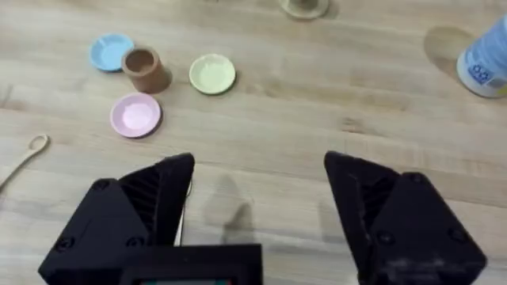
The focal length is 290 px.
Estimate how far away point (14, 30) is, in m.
0.534
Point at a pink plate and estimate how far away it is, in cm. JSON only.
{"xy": [135, 115], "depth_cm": 47.6}
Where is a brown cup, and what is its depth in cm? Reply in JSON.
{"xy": [144, 69], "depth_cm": 49.3}
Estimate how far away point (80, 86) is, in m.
0.497
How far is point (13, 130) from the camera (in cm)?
46.5
